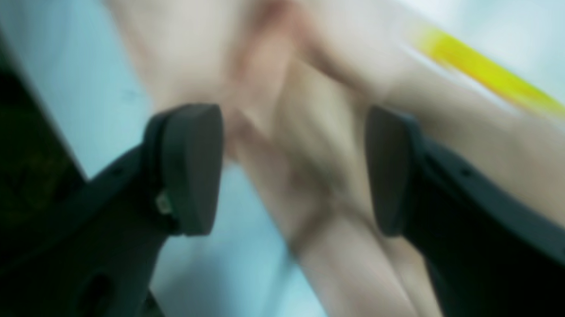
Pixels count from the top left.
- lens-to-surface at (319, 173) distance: 7.8 inches
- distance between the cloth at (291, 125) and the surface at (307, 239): 3.0 inches
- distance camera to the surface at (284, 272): 8.2 inches
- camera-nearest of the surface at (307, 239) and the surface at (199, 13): the surface at (307, 239)
